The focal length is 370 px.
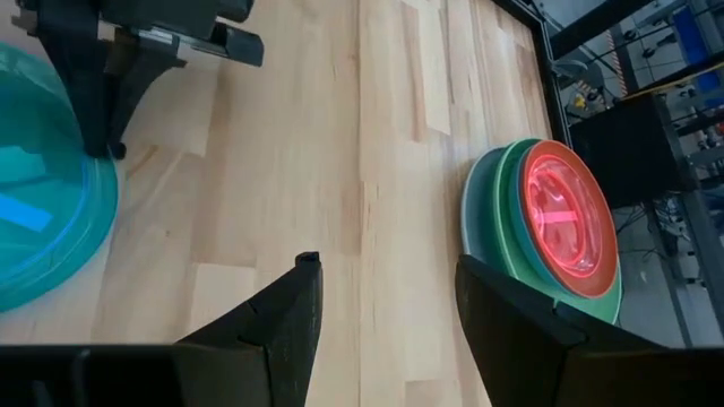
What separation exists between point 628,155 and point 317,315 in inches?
99.03

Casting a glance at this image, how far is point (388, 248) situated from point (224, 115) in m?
0.183

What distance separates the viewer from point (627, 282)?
2.284 metres

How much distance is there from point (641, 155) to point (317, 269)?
251.5cm

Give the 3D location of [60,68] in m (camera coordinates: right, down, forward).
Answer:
(-0.164, -0.075, 0.199)

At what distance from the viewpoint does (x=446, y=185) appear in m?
0.418

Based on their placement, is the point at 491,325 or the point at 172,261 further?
the point at 172,261

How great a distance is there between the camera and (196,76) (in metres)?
0.286

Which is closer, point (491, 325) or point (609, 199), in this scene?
point (491, 325)

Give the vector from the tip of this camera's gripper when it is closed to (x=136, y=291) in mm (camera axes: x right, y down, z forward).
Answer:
(-149, 34, 116)

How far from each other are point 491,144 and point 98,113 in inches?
17.21

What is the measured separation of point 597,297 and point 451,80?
1.054 ft

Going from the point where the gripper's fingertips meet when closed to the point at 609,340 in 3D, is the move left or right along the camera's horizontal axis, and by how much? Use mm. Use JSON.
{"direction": "right", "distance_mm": 31}

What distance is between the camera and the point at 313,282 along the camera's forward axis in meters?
0.087

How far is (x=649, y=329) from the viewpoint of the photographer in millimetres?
2252

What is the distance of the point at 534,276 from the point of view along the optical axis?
0.398m

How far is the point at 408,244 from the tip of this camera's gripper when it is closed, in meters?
0.255

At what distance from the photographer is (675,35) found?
3.224 meters

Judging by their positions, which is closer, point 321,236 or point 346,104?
point 321,236

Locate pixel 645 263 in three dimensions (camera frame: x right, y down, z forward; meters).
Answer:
(1.847, 0.376, 2.342)

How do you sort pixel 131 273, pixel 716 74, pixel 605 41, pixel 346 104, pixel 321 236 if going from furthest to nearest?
pixel 605 41 → pixel 716 74 → pixel 346 104 → pixel 321 236 → pixel 131 273

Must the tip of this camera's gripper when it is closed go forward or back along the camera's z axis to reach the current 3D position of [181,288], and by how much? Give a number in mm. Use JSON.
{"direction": "forward", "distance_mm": 130}

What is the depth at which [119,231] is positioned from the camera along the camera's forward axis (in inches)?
9.00

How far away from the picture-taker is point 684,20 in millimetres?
3184

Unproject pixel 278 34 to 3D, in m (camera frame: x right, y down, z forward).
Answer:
(-0.076, -0.161, 0.343)

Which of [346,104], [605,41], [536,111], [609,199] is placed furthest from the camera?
[605,41]

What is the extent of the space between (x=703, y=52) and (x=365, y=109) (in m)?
3.881
